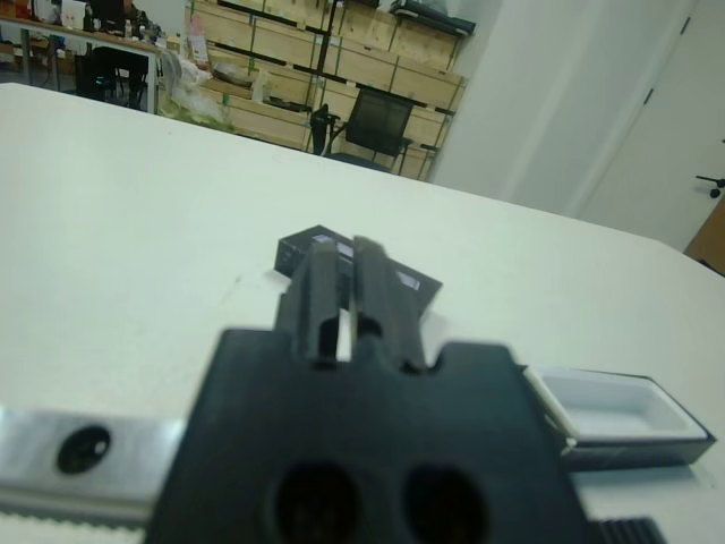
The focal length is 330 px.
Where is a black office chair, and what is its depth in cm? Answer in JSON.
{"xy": [368, 120], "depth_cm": 219.4}
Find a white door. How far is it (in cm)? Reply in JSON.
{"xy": [670, 125], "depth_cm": 202.1}
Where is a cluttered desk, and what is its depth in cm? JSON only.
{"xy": [67, 35], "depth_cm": 231.1}
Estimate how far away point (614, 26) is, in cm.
204.0
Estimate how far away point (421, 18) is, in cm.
226.6
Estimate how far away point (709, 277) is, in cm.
61.8
